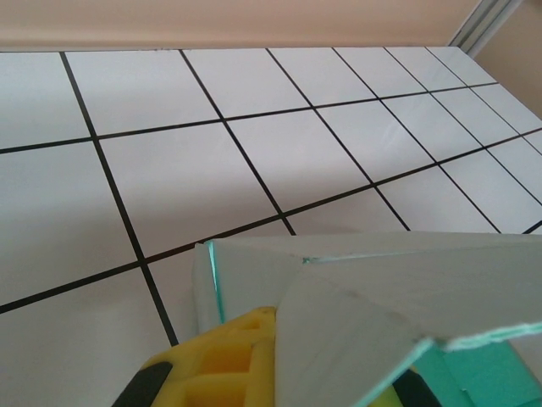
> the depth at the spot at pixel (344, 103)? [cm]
About 35.4 centimetres
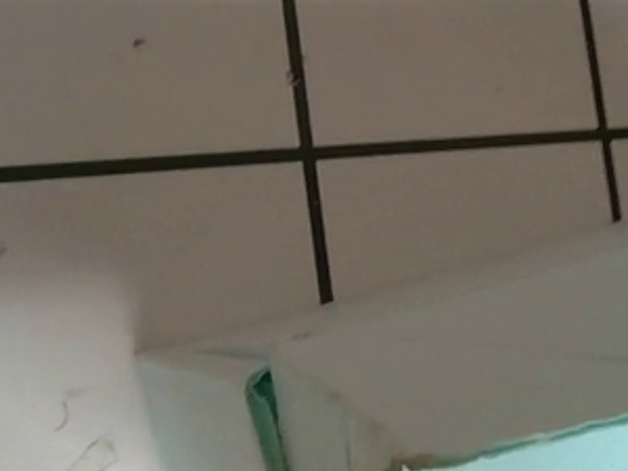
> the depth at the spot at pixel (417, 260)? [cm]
About 23.2 centimetres
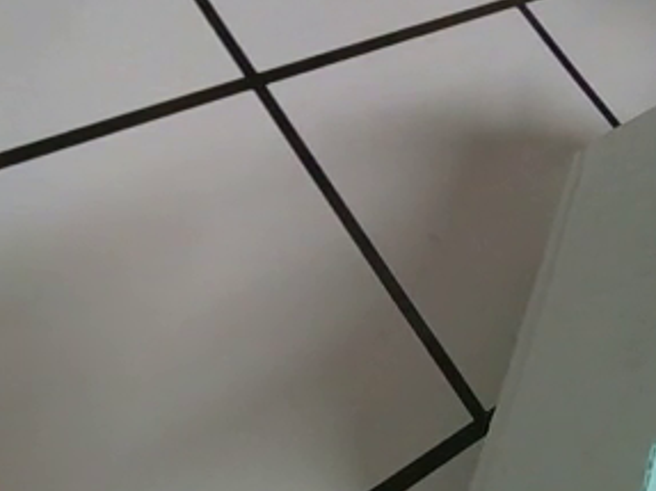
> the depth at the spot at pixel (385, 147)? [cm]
About 23.1 centimetres
